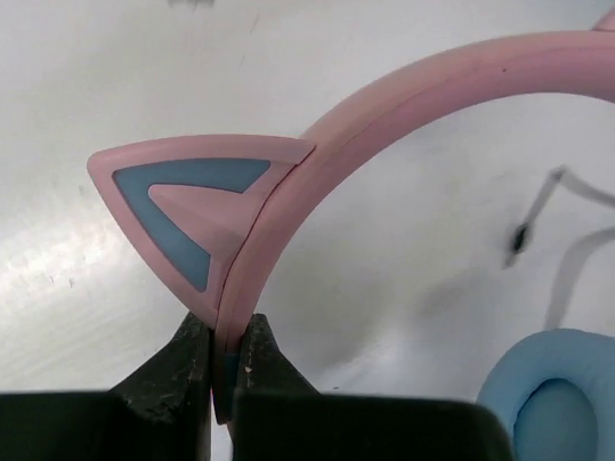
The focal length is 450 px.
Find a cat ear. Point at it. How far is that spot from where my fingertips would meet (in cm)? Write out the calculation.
Where the fingertips would meet: pixel (231, 321), depth ≈ 14.9 cm
Cat ear: pixel (185, 197), depth ≈ 10.7 cm
Ahead = object depth - fingertip depth = 10.7 - 14.9 = -4.2 cm
Right of the fingertips ≈ -0.9 cm
Down from the fingertips ≈ -3.4 cm
Distance = sqrt(ahead^2 + right^2 + down^2) = sqrt((-4.2)^2 + (-0.9)^2 + (-3.4)^2) = 5.5 cm
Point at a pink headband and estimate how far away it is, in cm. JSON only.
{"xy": [210, 209], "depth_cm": 10.9}
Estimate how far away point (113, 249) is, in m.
0.255
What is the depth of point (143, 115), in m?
0.251
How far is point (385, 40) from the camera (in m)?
0.275
